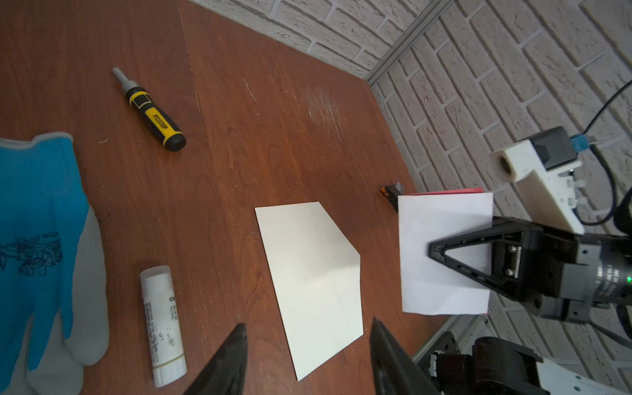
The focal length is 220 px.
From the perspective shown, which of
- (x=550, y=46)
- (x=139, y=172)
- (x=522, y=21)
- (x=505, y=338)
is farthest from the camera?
(x=505, y=338)

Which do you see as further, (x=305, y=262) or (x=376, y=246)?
(x=376, y=246)

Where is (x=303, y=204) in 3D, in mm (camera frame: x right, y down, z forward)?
(-11, -1, 393)

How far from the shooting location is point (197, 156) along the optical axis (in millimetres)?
315

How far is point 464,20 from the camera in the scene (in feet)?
1.970

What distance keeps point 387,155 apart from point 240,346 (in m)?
0.654

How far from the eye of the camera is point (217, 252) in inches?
11.07

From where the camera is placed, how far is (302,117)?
0.492 meters

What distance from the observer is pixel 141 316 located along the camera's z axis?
0.216 metres

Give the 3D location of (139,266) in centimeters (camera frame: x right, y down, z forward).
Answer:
(-17.7, 5.9, 23.1)

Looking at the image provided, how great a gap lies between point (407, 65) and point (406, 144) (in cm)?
23.5

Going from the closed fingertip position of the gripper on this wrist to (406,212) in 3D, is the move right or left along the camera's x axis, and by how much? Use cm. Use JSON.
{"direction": "right", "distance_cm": 10.5}

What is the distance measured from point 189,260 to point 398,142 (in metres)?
0.729

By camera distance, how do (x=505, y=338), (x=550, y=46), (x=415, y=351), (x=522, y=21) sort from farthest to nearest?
(x=505, y=338) > (x=522, y=21) > (x=550, y=46) > (x=415, y=351)

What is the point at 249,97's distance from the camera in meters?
0.419

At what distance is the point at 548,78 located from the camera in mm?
491

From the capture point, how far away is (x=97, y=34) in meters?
0.300

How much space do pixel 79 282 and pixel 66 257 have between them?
0.92 inches

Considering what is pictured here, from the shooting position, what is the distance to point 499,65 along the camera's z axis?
55.2 centimetres

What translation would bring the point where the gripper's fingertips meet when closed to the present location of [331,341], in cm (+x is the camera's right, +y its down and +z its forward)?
(3.1, 13.4, 23.0)

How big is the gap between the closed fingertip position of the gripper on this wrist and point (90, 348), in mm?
206

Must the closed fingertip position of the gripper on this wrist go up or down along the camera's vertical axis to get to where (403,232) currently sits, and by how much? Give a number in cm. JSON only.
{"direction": "up", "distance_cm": 2.4}

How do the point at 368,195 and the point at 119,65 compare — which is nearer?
the point at 119,65

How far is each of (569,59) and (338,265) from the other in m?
0.631

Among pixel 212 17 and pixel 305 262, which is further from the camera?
pixel 212 17

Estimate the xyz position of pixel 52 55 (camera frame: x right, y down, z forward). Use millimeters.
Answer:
(-301, -166, 260)

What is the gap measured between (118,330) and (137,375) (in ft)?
0.137
